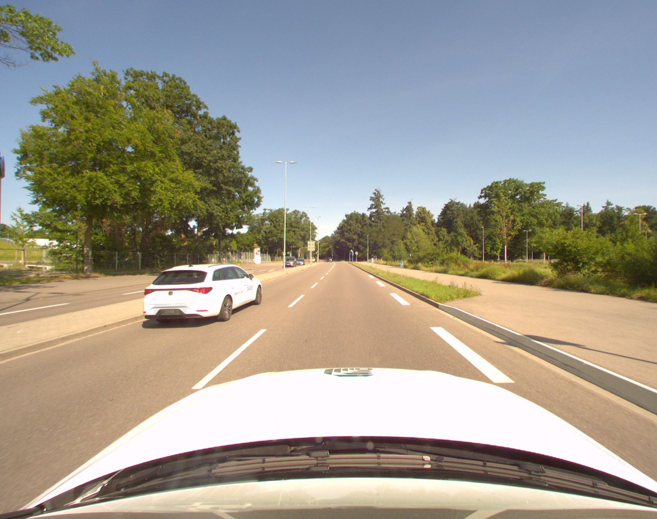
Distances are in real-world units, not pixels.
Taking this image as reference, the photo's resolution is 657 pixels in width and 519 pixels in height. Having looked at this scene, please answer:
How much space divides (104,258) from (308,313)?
39.9 m

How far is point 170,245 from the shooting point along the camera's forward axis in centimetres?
4101

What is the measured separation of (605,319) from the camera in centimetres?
610

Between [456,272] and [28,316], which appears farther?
[456,272]

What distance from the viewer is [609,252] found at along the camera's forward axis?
12814mm

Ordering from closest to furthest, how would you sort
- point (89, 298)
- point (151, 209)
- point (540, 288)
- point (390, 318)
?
point (390, 318) < point (540, 288) < point (89, 298) < point (151, 209)

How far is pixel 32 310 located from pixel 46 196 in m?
15.2

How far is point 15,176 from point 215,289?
938 inches

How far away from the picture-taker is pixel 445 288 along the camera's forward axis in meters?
11.8

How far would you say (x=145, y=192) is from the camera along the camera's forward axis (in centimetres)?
2472

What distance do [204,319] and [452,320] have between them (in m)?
5.50

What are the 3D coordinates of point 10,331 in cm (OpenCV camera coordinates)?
(-678, 152, 680)

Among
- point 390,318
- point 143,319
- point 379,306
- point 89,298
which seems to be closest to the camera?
point 143,319

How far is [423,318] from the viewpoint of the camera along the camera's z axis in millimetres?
7100

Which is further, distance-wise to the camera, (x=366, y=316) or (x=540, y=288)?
(x=540, y=288)

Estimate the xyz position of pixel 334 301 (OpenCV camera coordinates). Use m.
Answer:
(0.27, 1.44, 10.37)

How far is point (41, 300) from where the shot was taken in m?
14.0

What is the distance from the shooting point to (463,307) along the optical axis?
7.55m

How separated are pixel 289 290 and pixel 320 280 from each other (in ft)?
18.3

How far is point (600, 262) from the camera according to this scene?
1305 cm

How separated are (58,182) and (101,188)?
255 cm

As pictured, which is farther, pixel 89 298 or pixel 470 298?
pixel 89 298

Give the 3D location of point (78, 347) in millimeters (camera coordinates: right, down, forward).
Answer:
(-4571, 1585, 5757)
